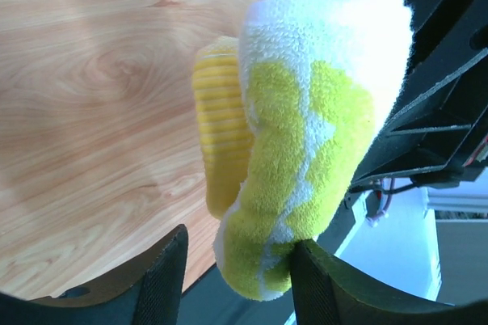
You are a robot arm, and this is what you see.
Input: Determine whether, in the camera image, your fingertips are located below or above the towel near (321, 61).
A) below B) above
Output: A
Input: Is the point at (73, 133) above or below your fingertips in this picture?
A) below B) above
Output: B
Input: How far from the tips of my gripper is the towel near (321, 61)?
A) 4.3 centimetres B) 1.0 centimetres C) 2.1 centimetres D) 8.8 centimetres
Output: D
